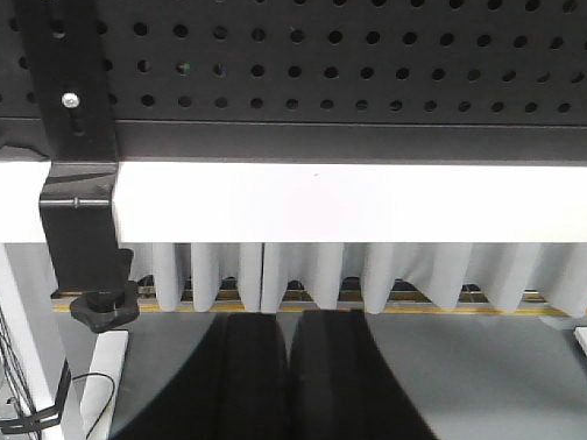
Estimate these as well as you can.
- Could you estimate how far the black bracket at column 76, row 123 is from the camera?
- About 0.248 m.
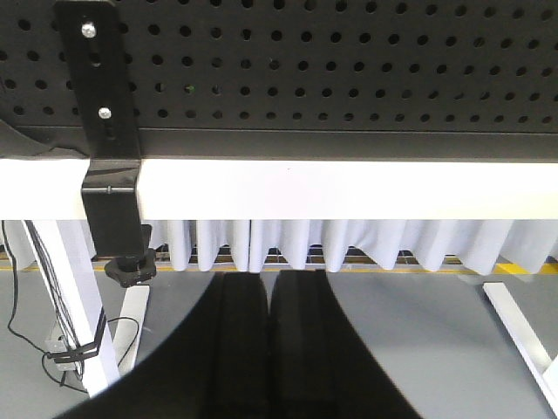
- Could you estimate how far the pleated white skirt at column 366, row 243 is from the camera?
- About 1.348 m.
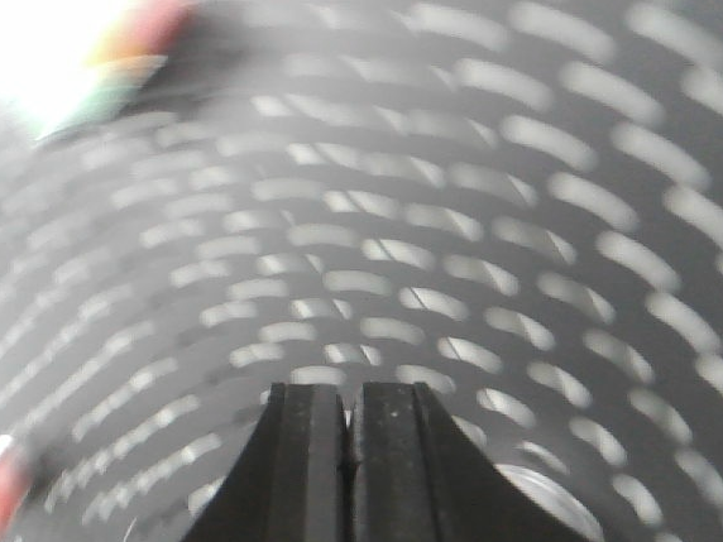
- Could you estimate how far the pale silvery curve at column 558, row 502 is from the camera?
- About 0.155 m.
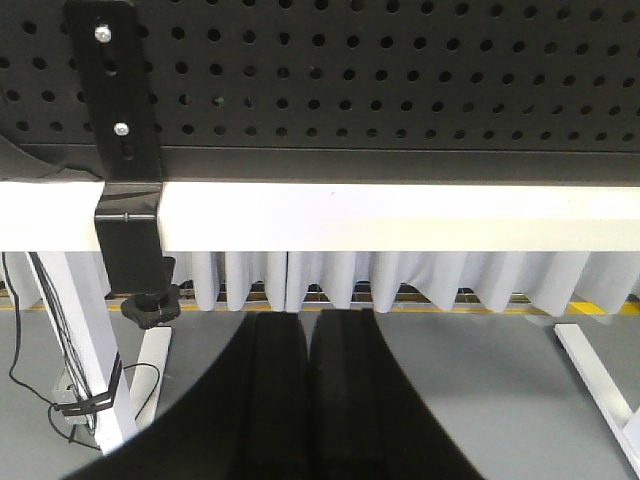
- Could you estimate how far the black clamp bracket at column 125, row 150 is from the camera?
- About 0.250 m.
